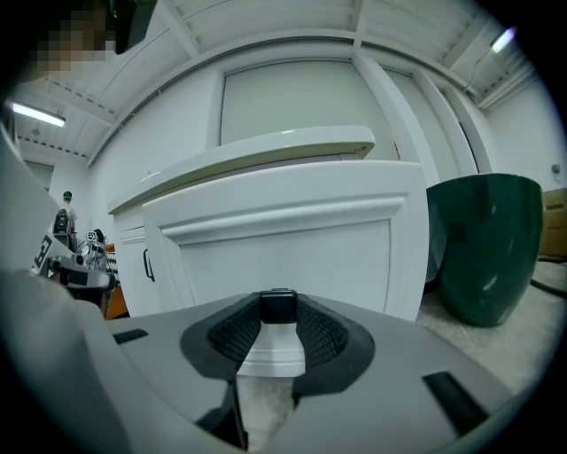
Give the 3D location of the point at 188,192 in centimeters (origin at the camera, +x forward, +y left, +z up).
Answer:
(10.4, 8.4, 3.1)

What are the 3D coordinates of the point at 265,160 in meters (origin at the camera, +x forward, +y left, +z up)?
(0.283, 0.037, 0.151)

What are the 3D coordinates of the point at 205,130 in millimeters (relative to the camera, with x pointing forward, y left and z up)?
(835, 605, 764)

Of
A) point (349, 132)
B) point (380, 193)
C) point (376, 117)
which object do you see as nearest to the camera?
point (380, 193)

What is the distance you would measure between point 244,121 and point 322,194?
1.327m

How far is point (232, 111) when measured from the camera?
998 mm

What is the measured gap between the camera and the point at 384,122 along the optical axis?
87.1cm

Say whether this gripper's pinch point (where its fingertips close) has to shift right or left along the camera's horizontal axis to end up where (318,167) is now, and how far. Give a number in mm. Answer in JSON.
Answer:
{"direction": "right", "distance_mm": 36}

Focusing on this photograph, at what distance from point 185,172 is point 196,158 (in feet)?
0.141

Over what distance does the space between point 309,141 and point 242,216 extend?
0.771 ft

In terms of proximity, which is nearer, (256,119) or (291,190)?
(291,190)

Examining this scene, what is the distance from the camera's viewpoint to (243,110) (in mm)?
988

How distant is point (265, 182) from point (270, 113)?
51.29 inches

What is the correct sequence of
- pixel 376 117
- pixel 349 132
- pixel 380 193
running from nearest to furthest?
pixel 380 193 < pixel 349 132 < pixel 376 117

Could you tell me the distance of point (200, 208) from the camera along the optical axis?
0.342 ft

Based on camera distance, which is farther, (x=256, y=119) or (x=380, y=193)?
(x=256, y=119)

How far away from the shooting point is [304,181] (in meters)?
0.098

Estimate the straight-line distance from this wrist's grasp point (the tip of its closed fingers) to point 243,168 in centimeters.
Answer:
28.5

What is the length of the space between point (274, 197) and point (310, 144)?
0.214m

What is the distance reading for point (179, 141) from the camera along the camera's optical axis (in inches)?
34.15

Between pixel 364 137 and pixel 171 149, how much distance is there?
140.9cm

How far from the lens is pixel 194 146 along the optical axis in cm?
84.3

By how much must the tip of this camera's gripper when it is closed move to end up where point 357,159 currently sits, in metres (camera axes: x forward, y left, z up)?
(0.162, -0.184, 0.213)

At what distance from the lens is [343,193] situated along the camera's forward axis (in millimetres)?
97

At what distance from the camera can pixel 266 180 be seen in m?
0.100
